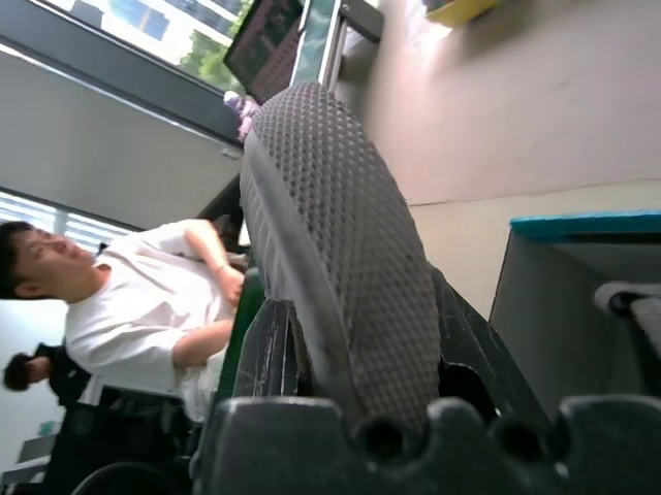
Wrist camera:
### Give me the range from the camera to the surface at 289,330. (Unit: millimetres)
68 millimetres.

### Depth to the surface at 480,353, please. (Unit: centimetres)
6.6 centimetres.

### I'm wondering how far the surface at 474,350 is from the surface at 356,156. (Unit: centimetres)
3.8 centimetres.

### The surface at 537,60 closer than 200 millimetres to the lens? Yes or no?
No.

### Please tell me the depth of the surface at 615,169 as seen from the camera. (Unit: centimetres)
22.3 centimetres.

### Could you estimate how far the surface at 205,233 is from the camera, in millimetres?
1149 millimetres.

